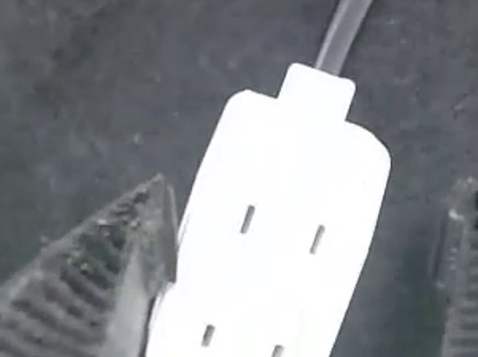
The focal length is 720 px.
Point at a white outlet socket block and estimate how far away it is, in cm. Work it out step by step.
Pixel: (273, 246)
Opposite edges: (186, 207), (362, 264)
Size in the image = sqrt((362 - 186)^2 + (264 - 207)^2) = 185 px
True size: about 2.9 cm
Distance from the camera = focal length * true size / size in the image = 720 * 2.9 / 185 = 11.3 cm
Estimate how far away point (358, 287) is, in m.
0.14
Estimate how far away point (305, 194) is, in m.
0.11
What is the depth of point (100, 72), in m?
0.13
